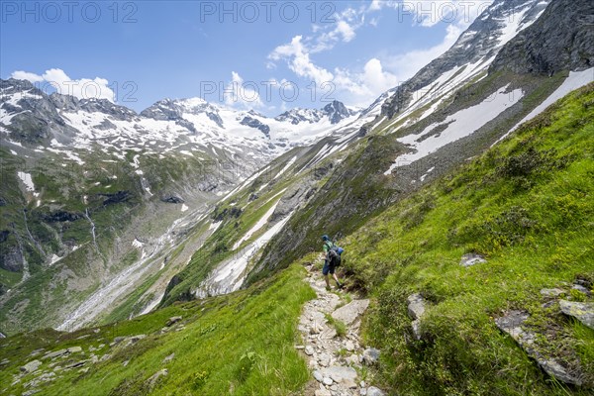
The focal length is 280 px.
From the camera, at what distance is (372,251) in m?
16.6

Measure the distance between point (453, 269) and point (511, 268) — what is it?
175 cm

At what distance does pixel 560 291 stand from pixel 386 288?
5.76 metres

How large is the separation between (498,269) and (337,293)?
305 inches

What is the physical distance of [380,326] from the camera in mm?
9391

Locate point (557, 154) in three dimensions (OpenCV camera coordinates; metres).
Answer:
(10.20, -1.68, 11.03)

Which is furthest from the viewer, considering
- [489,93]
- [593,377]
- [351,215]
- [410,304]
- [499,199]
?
[489,93]

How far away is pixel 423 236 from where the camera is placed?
45.5 feet

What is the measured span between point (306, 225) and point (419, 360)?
58.3 metres

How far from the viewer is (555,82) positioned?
173 ft

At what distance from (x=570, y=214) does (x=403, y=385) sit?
6.89m

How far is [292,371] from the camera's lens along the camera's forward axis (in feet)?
25.6

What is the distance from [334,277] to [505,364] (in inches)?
409

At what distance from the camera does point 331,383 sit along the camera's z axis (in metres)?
7.49

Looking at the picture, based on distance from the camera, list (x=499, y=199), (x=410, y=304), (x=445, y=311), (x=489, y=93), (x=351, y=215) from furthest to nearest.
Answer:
(x=489, y=93), (x=351, y=215), (x=499, y=199), (x=410, y=304), (x=445, y=311)

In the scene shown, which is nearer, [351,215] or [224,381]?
[224,381]

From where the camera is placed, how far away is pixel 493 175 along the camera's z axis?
1358 cm

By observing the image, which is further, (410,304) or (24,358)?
(24,358)

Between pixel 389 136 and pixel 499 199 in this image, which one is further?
pixel 389 136

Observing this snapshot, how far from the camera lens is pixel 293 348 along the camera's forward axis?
8672mm

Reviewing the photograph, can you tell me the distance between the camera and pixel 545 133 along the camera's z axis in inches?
526

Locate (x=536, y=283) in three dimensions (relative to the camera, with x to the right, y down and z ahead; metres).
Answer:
(5.83, 2.09, 6.88)

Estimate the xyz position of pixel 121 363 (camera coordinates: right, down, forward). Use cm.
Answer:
(-1962, 1851, 3148)
